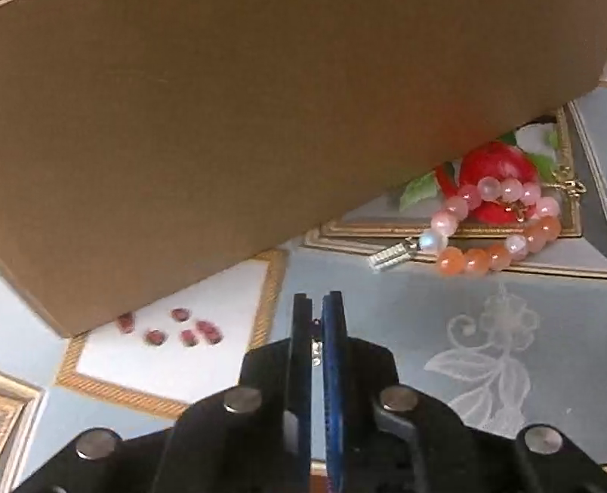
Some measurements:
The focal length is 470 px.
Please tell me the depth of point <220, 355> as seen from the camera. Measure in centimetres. Approximately 14.6 centimetres.
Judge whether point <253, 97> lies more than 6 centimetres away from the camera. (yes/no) yes
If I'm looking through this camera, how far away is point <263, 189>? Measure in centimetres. The camera is 13.8 centimetres from point <263, 189>.
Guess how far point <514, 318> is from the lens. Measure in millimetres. Estimated at 151 millimetres.
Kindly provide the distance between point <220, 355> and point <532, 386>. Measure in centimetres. 10.3 centimetres
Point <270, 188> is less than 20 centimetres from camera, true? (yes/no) yes
